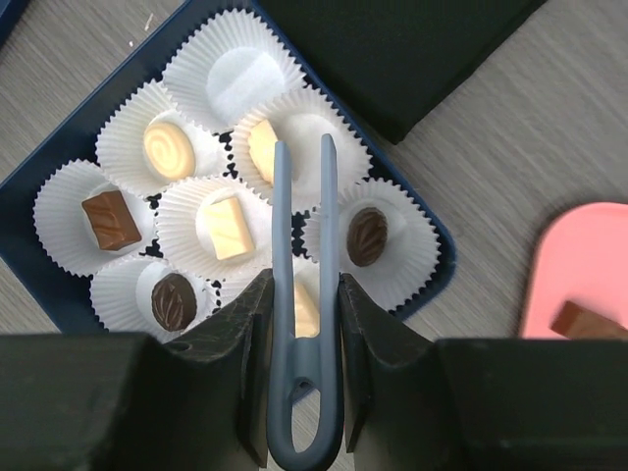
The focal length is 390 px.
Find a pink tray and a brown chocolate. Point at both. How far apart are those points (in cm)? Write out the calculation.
Pink tray: pixel (581, 259), depth ≈ 22.2 cm
Brown chocolate: pixel (114, 228), depth ≈ 23.1 cm
Gap in the image plane ≈ 27.8 cm
Depth gap = 23.1 - 22.2 = 0.9 cm
Straight-line distance = sqrt(gap in the image plane^2 + depth gap^2) = sqrt(27.8^2 + 0.9^2) = 27.8 cm
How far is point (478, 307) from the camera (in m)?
0.233
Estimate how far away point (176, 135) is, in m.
0.226
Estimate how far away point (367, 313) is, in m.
0.099
